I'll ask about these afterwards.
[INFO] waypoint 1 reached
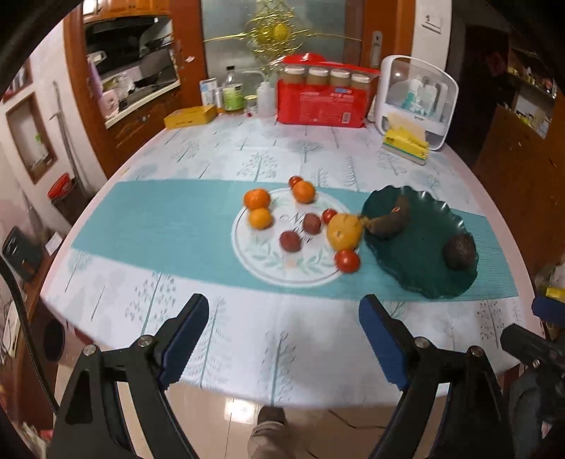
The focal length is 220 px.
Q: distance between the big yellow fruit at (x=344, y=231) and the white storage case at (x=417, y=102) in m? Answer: 0.587 m
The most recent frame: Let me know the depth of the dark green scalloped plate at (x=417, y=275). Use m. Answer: 0.276 m
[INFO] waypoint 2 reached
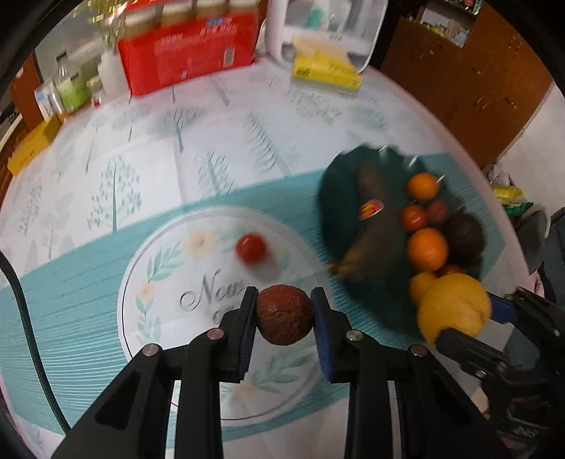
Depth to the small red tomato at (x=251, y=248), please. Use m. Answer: 0.177 m
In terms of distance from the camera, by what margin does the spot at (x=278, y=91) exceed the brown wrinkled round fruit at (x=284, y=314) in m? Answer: 0.231 m
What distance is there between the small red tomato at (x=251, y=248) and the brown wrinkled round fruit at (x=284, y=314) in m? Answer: 0.087 m
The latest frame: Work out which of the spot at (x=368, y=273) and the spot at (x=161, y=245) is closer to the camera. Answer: the spot at (x=368, y=273)
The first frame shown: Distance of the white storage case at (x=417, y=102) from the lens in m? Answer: 0.490 m
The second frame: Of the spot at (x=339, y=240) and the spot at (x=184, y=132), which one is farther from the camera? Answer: the spot at (x=184, y=132)
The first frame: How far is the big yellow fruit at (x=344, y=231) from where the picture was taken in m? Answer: 0.285 m
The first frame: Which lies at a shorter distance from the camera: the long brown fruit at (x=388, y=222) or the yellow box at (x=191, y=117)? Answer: the long brown fruit
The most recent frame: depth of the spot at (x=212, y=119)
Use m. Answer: 0.276 m
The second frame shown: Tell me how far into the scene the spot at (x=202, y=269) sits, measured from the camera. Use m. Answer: 0.185 m
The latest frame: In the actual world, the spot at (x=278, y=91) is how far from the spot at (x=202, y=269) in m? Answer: 0.335 m
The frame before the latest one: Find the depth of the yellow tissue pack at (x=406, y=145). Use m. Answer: 0.484 m
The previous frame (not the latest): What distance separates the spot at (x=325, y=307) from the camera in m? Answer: 0.262 m
